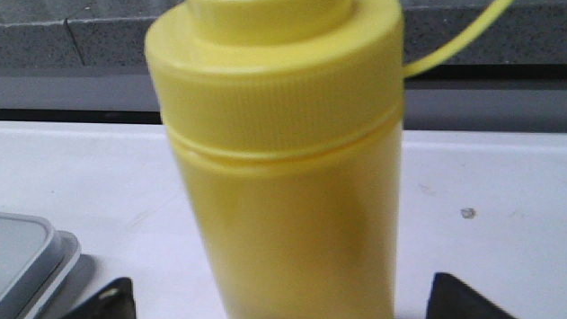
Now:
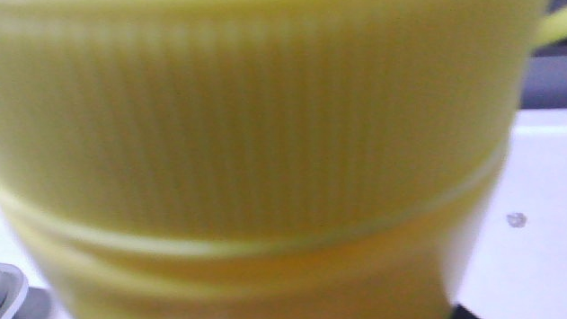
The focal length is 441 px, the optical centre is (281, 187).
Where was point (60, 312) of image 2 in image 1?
[104, 274]
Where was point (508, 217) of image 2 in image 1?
[461, 210]
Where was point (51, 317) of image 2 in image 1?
[97, 278]
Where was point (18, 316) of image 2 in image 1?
[68, 278]
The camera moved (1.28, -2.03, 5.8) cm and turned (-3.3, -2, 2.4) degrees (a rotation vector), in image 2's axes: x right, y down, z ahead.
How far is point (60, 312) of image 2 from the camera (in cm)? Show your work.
In image 1: (104, 274)
Lens distortion: small
Corrected for the turn = (104, 274) rotated by (3.3, 2, -2.4) degrees = (126, 254)
Shift in x = 126 - 60 = 66 px
Pixels from centre = 126 - 281 = -155 px
Depth = (focal length · move right - pixels from centre · move ahead) / shift = (441 · 1.28 - (-155) · 5.8) / 66 = (564.48 - (-899)) / 66 = 1463.48 / 66 = 22.2 cm
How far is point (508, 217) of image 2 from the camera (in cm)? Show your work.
In image 1: (461, 210)
Lens distortion: small
Corrected for the turn = (461, 210) rotated by (3.3, 2, -2.4) degrees = (479, 177)
Shift in y = 177 - 217 = -40 px
Pixels from centre = 177 - 187 = -10 px
Depth = (focal length · move down - pixels from centre · move ahead) / shift = (441 · (-2.03) - (-10) · 5.8) / (-40) = (-895.23 - (-58)) / (-40) = -837.23 / (-40) = 20.9 cm
